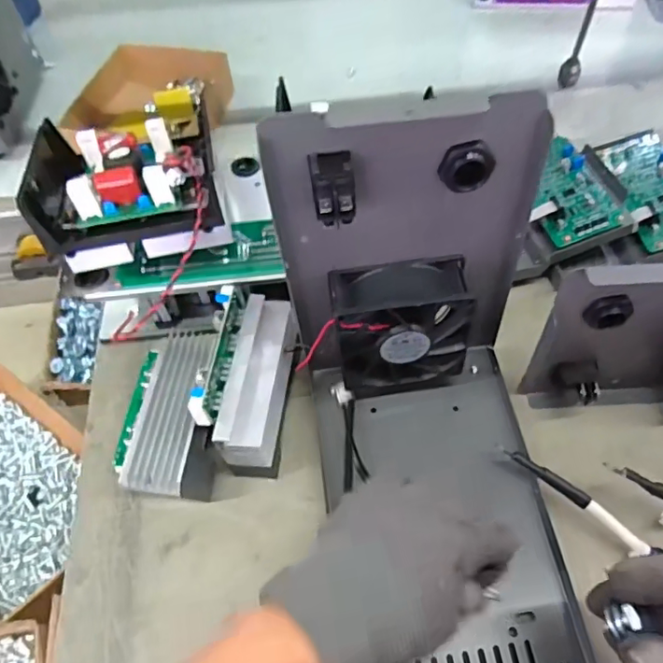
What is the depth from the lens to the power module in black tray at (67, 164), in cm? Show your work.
Opposite edges: (16, 203), (221, 204)
Actual size across the view ≈ 15.4 cm
Size in the image = √((221 - 16)² + (204 - 203)²) = 205 px
Focal length ≈ 540 px
Distance = focal length · actual size / size in the image = 540 · 15.4 / 205 = 40.6 cm
